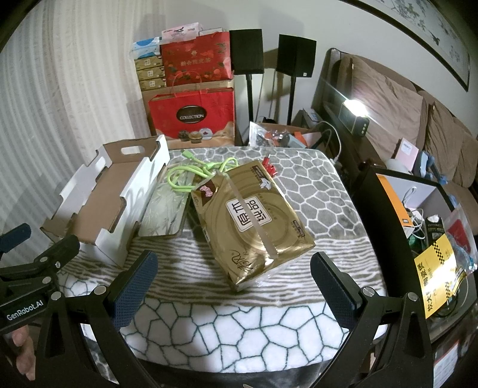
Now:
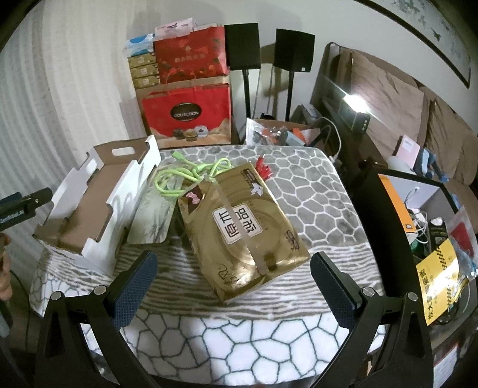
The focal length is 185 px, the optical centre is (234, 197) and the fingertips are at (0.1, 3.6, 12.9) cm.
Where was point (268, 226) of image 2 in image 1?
[277, 216]
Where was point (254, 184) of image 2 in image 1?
[263, 179]
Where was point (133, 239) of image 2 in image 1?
[144, 232]
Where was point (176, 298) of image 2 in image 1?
[187, 286]
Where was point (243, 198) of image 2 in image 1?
[253, 191]
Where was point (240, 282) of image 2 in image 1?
[251, 266]
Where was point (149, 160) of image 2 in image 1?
[159, 158]
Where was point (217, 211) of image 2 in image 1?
[230, 202]
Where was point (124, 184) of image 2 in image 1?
[137, 179]
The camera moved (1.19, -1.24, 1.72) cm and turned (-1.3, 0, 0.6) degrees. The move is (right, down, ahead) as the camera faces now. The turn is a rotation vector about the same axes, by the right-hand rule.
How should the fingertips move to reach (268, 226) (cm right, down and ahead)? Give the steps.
Same point in image 1: (277, 216)
Lens distortion: small
Corrected for the turn = (277, 216) rotated by (1.3, 0, -0.6) degrees = (277, 211)
Parallax in y = 211 - 226 = -15 px
Pixels from centre = 211 - 197 = 14 px
Depth = (focal length × move down - pixels from centre × move ahead) / parallax = (185 × (-1.24) - 14 × 1.72) / (-15) = (-229.4 - 24.08) / (-15) = -253.48 / (-15) = 16.9 cm
Right of the camera = (x - centre x) × depth / focal length = (268 - 234) × 16.9 / 185 = 3.1 cm
Down from the camera = (y - centre y) × depth / focal length = (226 - 197) × 16.9 / 185 = 2.6 cm
Offset = (right, down, depth) - fingertips = (3.1, 2.6, 16.9) - (0.1, 3.6, 12.9) = (3.0, -1.0, 4.0) cm
Would the fingertips close on that exact spot? no
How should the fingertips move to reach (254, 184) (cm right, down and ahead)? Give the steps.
Same point in image 1: (263, 179)
Lens distortion: small
Corrected for the turn = (263, 179) rotated by (1.3, 0, -0.6) degrees = (263, 174)
Parallax in y = 174 - 184 = -10 px
Pixels from centre = 174 - 197 = -23 px
Depth = (focal length × move down - pixels from centre × move ahead) / parallax = (185 × (-1.24) - (-23) × 1.72) / (-10) = (-229.4 - (-39.56)) / (-10) = -189.84 / (-10) = 19.0 cm
Right of the camera = (x - centre x) × depth / focal length = (254 - 234) × 19.0 / 185 = 2.1 cm
Down from the camera = (y - centre y) × depth / focal length = (184 - 197) × 19.0 / 185 = -1.3 cm
Offset = (right, down, depth) - fingertips = (2.1, -1.3, 19.0) - (0.1, 3.6, 12.9) = (2.0, -4.9, 6.1) cm
Would the fingertips close on that exact spot? no
